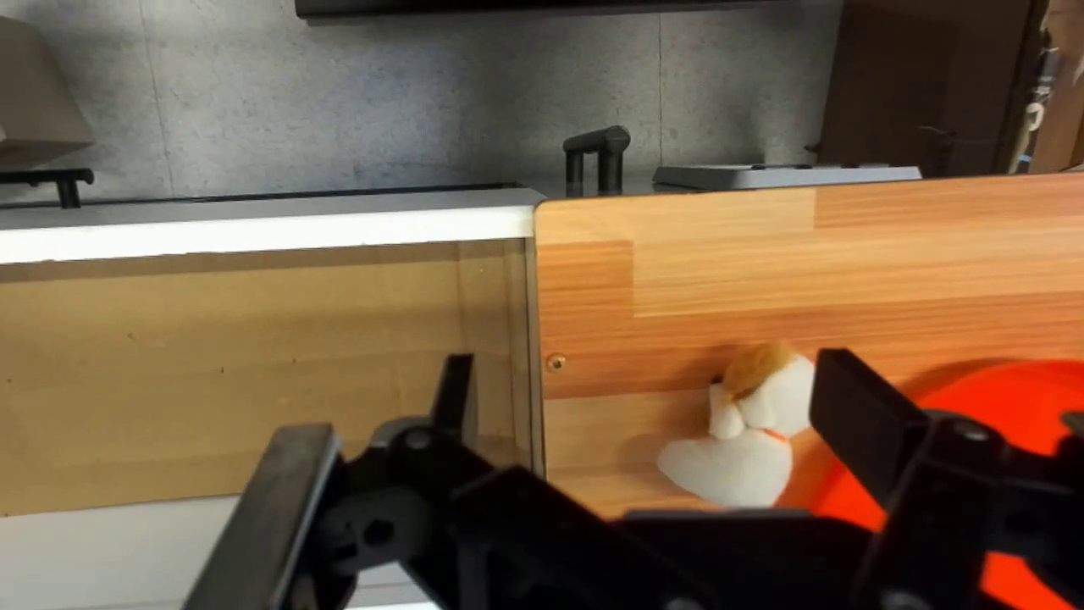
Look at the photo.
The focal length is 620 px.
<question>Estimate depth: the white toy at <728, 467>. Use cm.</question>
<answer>23.7</answer>
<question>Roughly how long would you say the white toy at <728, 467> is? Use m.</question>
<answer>0.067</answer>
